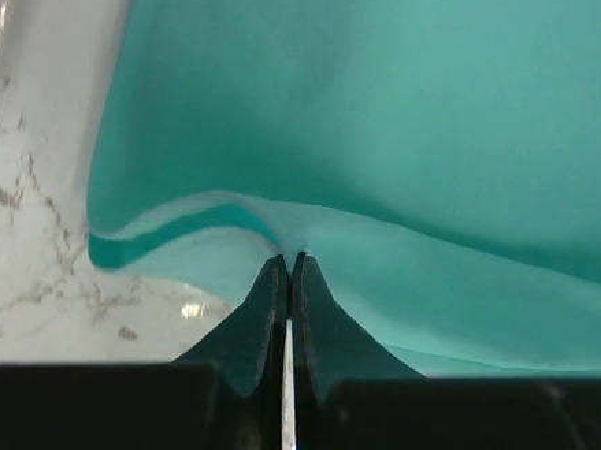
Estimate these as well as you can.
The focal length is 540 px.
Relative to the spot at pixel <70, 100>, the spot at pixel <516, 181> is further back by 10 cm.
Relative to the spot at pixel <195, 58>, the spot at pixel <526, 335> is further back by 13 cm.
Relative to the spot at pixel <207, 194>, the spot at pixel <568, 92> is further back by 5 cm.
